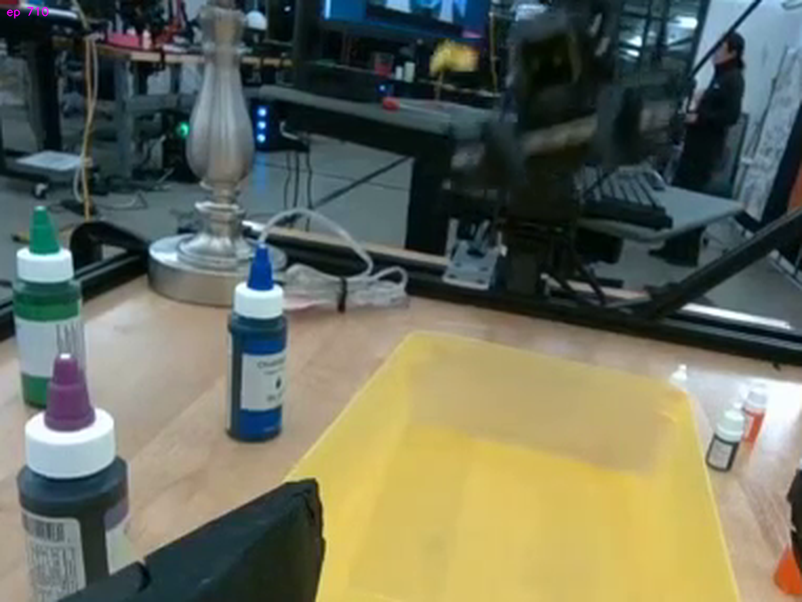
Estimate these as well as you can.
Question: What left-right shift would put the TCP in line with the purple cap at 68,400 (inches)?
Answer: Just about 6.0 in left.

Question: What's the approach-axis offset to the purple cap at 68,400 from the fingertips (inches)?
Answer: 4.5 in ahead.

